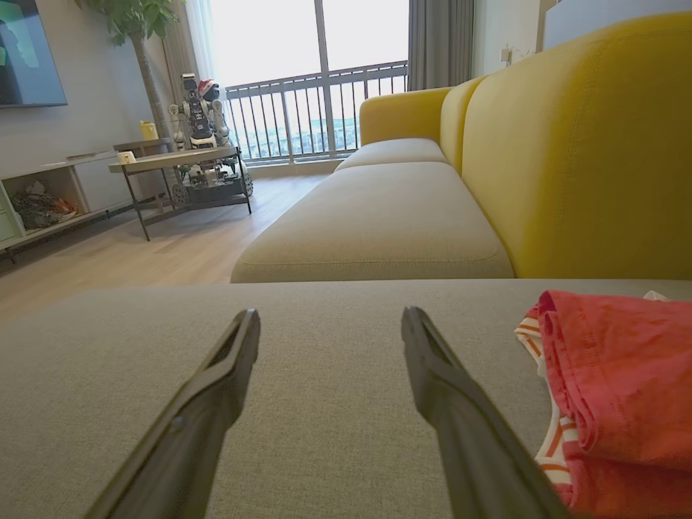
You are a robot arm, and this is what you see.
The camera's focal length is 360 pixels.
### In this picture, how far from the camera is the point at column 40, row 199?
224.6 cm

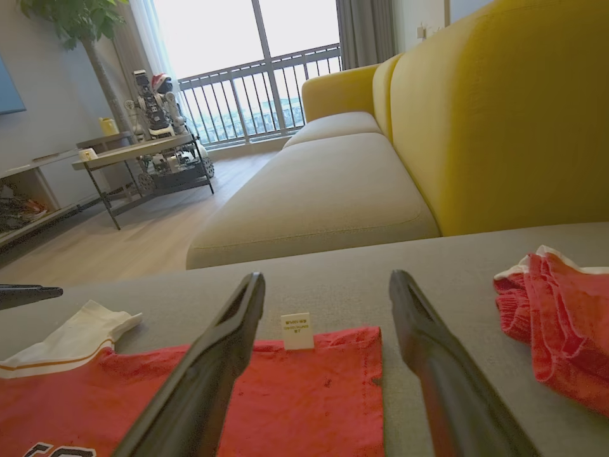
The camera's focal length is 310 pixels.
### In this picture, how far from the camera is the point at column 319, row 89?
282.7 cm

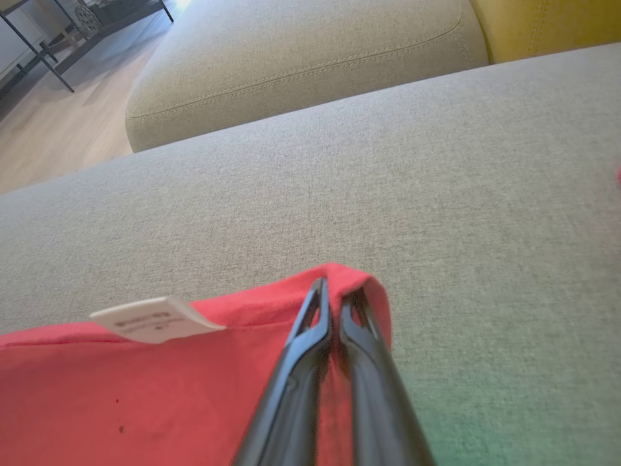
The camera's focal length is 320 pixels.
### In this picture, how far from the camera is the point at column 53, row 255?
27.9 cm

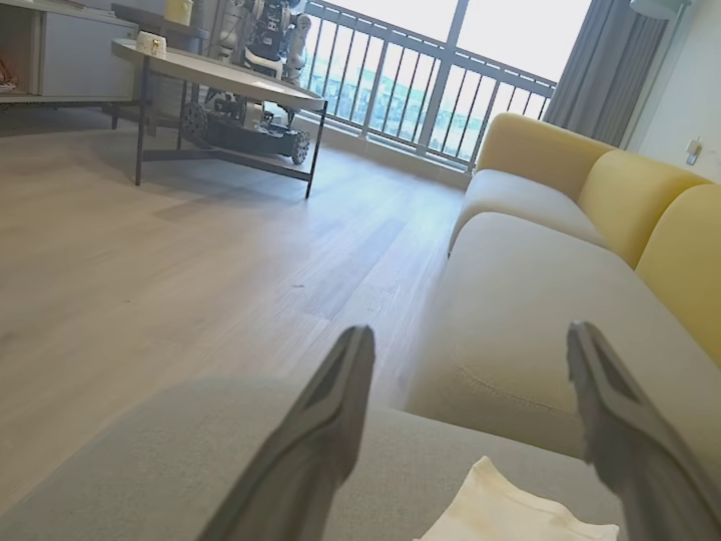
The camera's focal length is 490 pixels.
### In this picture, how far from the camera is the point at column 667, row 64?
286.5 cm

